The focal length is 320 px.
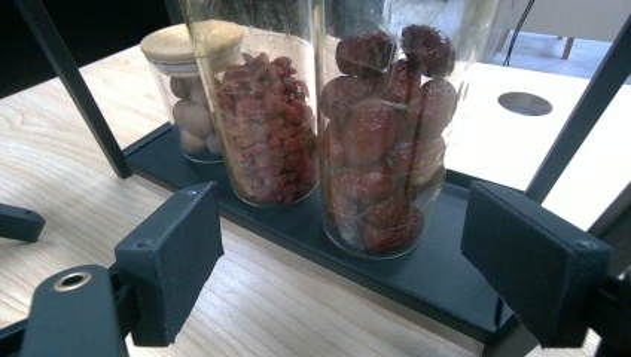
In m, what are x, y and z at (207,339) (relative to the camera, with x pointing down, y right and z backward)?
(0.085, -0.056, -0.168)

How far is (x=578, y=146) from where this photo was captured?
0.542 feet

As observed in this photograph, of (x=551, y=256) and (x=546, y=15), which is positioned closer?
(x=551, y=256)

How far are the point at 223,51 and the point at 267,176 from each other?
0.08 meters

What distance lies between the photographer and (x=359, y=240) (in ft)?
0.58

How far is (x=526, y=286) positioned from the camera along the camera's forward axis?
75 mm

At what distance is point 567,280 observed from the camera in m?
0.07

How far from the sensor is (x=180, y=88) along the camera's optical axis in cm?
21.6

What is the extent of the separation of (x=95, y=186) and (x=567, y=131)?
0.33 metres

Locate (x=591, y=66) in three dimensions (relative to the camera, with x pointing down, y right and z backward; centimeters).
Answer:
(-63.5, 156.3, -181.8)

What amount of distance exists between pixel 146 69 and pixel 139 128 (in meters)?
0.16

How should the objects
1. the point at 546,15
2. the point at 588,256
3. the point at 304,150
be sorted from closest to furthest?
the point at 588,256
the point at 304,150
the point at 546,15

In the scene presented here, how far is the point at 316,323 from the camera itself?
0.568 ft

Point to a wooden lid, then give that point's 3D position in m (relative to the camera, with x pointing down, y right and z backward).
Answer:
(176, 42), at (-0.090, -0.092, -0.213)

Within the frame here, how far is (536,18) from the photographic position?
122.1 centimetres

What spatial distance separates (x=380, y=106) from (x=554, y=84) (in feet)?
1.15

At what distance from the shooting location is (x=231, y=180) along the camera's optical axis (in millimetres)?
218

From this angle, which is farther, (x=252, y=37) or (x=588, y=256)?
(x=252, y=37)
